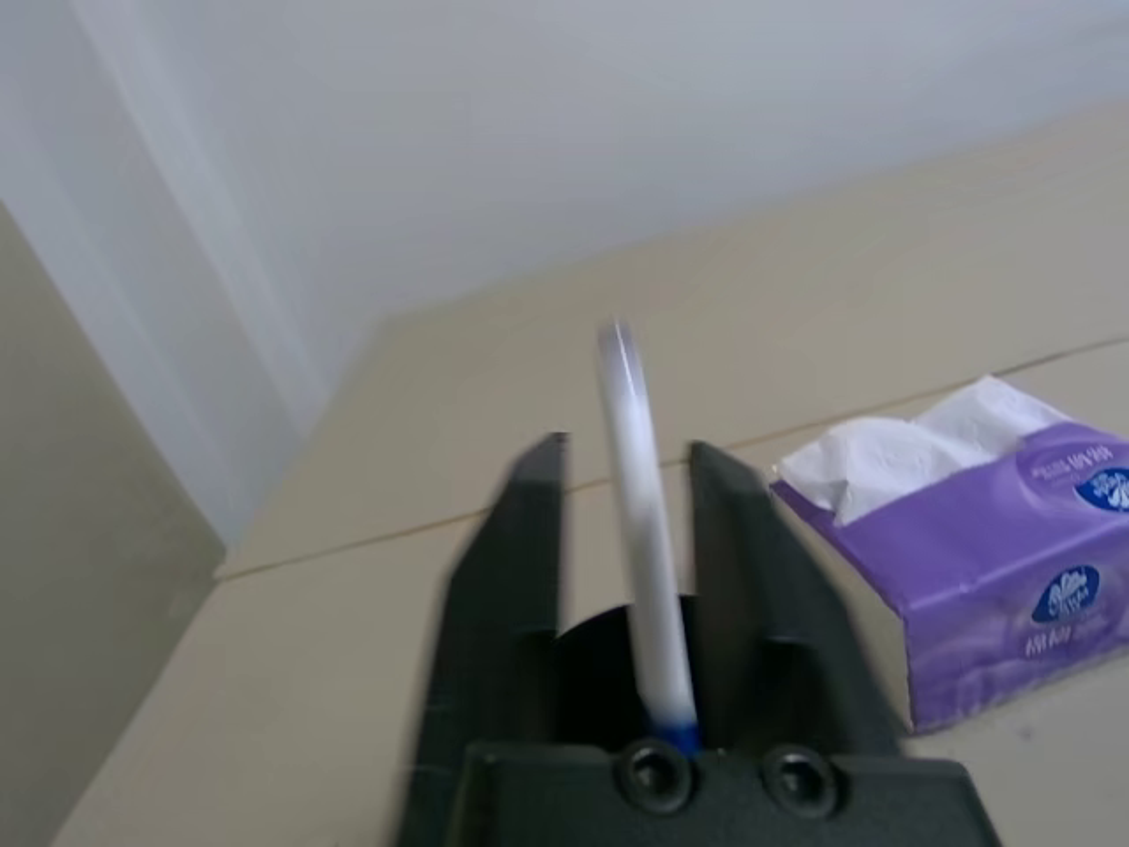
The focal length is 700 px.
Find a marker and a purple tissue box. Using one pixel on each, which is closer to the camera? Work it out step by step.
Marker: pixel (644, 528), depth ≈ 11.6 cm
Purple tissue box: pixel (997, 563), depth ≈ 21.7 cm
Depths: 11.6 < 21.7
Answer: marker
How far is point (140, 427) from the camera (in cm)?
90.3
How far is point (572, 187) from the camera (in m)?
0.867
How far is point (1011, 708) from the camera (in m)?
0.238
